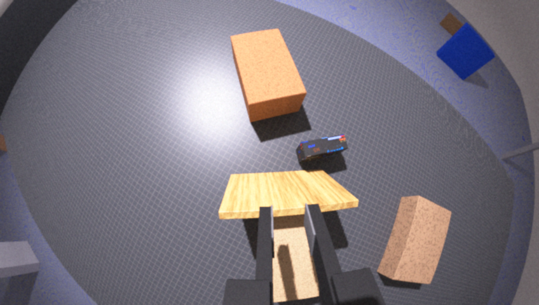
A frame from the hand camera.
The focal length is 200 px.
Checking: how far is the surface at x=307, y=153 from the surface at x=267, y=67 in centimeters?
11.8 cm
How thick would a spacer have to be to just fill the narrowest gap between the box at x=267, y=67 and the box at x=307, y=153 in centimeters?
5.4 cm
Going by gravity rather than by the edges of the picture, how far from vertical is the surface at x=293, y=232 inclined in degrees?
90°
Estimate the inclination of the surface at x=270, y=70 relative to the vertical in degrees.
90°
